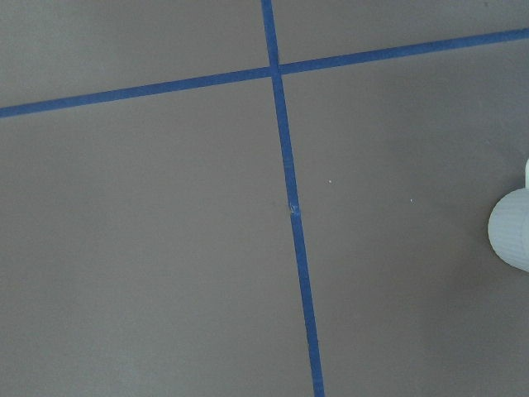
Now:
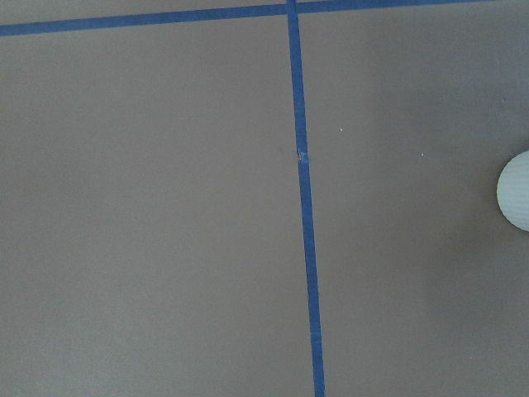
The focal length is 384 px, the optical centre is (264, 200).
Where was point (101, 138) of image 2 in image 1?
[103, 204]
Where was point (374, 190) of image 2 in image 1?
[366, 238]
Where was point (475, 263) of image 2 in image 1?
[472, 303]
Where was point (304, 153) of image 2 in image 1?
[296, 206]
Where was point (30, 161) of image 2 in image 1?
[40, 230]
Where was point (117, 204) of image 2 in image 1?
[122, 265]
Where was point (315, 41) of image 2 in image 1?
[299, 99]
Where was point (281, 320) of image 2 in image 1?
[284, 368]
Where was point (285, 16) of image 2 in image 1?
[269, 78]
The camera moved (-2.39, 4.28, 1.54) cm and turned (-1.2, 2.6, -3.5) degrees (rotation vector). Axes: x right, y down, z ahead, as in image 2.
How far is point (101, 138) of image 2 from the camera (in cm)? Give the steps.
In image 1: (103, 204)
Lens distortion: small
Without the rotation = (103, 204) rotated by (1.2, -2.6, 3.5) degrees = (82, 185)
Disparity in y = 185 - 138 = 47 px
Pixels from centre = 185 - 200 = -15 px
Depth = (focal length * move down - pixels from centre * move ahead) / disparity = (384 * 4.28 - (-15) * 1.54) / 47 = (1643.52 - (-23.1)) / 47 = 1666.62 / 47 = 35.5 cm
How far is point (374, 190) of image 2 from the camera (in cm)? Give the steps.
In image 1: (366, 238)
Lens distortion: small
Without the rotation = (366, 238) rotated by (1.2, -2.6, 3.5) degrees = (345, 235)
Disparity in y = 235 - 190 = 45 px
Pixels from centre = 235 - 200 = 35 px
Depth = (focal length * move down - pixels from centre * move ahead) / disparity = (384 * 4.28 - 35 * 1.54) / 45 = (1643.52 - 53.9) / 45 = 1589.62 / 45 = 35.3 cm
